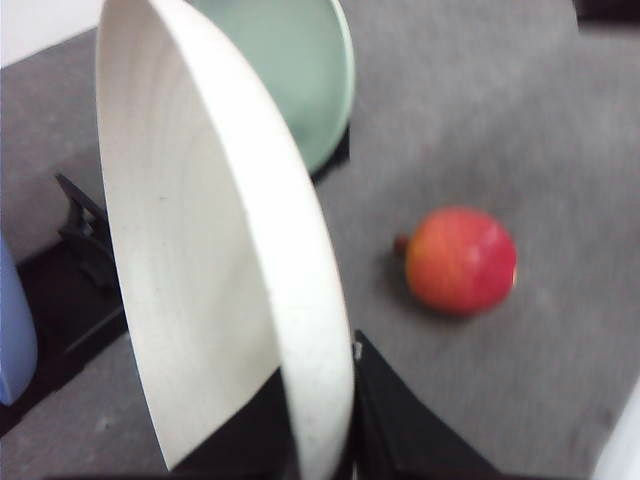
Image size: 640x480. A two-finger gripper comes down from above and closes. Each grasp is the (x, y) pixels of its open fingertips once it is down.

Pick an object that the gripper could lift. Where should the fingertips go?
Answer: [[405, 234], [521, 284]]

